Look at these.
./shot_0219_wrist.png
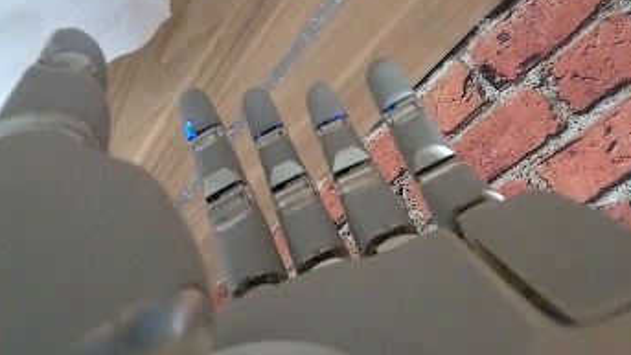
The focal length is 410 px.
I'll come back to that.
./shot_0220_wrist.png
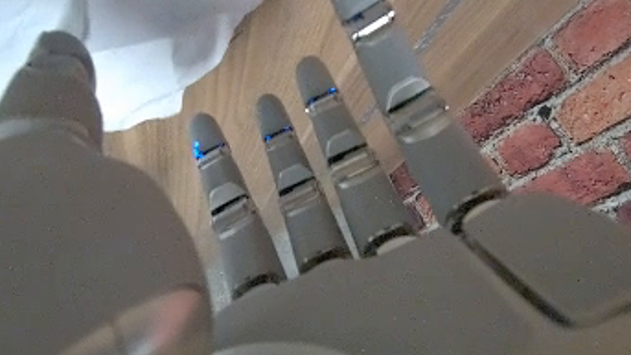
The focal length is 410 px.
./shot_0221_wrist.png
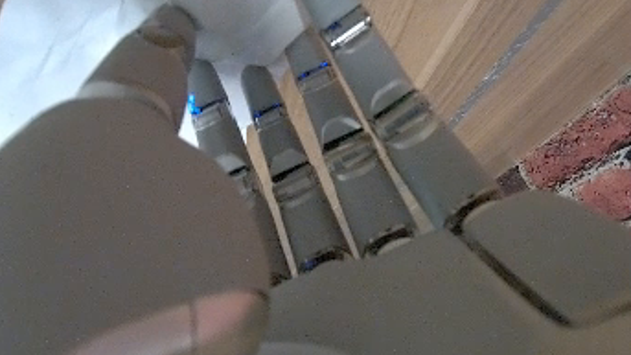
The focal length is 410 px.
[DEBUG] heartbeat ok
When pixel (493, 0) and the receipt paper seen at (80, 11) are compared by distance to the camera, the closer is the receipt paper seen at (80, 11).
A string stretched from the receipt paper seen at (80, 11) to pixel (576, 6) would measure 32.3 cm.
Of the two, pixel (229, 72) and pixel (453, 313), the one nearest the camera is pixel (453, 313).
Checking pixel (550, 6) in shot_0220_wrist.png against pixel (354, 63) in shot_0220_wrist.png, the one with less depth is pixel (354, 63) in shot_0220_wrist.png.
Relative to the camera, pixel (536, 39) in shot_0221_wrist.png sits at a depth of 32.4 cm.
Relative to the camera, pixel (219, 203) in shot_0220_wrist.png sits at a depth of 14.8 cm.
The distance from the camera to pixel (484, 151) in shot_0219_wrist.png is 49.2 cm.
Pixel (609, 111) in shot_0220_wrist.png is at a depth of 52.0 cm.
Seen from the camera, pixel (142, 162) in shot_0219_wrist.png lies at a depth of 28.9 cm.
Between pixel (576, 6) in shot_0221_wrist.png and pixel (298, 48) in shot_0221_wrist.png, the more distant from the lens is pixel (576, 6) in shot_0221_wrist.png.
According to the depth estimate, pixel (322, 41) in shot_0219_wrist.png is 31.1 cm from the camera.
